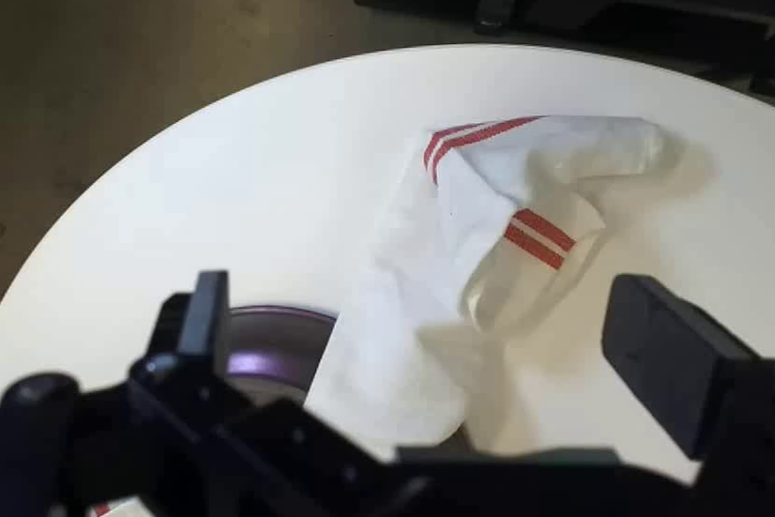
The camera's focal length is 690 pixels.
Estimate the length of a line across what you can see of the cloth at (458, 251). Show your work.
Physical size ≈ 13.1 cm
Edges: (391, 205), (545, 310)
Apparent size = √((545 - 391)² + (310 - 205)²) = 186 px
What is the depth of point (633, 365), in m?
0.149
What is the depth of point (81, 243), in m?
0.599
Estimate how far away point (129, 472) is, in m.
0.113
